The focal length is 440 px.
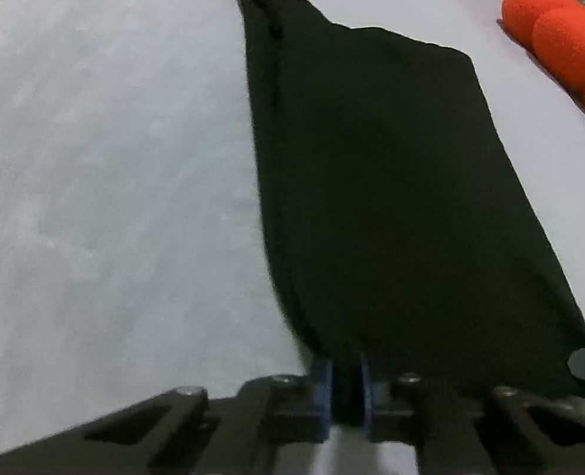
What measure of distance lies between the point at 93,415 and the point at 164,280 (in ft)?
0.186

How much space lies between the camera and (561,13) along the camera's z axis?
48.9 cm

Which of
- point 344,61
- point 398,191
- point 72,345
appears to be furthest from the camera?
point 344,61

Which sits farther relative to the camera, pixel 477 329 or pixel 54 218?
pixel 477 329

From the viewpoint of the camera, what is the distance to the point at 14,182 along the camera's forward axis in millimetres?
156

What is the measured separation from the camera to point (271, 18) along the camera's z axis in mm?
288

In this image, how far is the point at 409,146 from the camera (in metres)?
0.245

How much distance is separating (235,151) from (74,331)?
0.116 meters

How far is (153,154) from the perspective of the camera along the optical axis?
19.2cm

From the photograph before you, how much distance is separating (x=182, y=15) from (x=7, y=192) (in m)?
0.181

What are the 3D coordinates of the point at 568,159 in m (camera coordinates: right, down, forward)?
(0.281, -0.083, 0.386)

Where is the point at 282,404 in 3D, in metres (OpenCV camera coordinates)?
(-0.003, 0.038, 0.097)

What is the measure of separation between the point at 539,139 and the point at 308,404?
0.395 m

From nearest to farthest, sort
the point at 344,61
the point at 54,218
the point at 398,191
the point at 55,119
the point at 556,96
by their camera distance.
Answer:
the point at 54,218 → the point at 55,119 → the point at 398,191 → the point at 344,61 → the point at 556,96

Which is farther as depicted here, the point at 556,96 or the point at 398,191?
the point at 556,96

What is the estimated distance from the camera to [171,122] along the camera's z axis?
207 mm

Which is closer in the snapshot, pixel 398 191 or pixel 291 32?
pixel 398 191

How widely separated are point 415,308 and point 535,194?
19.5 centimetres

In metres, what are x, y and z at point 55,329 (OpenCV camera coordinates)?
(-0.081, 0.030, 0.132)

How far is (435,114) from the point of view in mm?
277

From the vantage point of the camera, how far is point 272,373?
15.4cm

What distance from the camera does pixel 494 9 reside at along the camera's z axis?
0.682 meters

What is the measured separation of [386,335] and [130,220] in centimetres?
11.3
